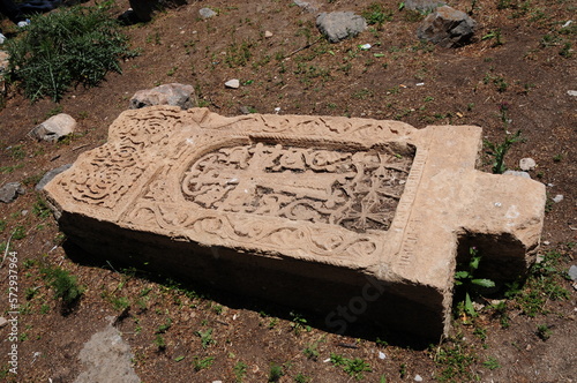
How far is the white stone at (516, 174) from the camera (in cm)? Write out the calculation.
Opposite edges: (503, 172), (530, 177)
True size ≈ 22.0 cm
Apparent size = √((530 - 503)² + (177 - 172)²) = 27 px
Focal length ≈ 470 px
Distance from the camera = focal length · true size / apparent size = 470 · 22.0 / 27 = 383.0 cm
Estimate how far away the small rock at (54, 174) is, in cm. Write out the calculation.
Opposite edges: (36, 190), (68, 163)
True size ≈ 43.3 cm
Apparent size = √((68 - 36)² + (190 - 163)²) = 42 px
Distance from the camera = focal length · true size / apparent size = 470 · 43.3 / 42 = 484.5 cm
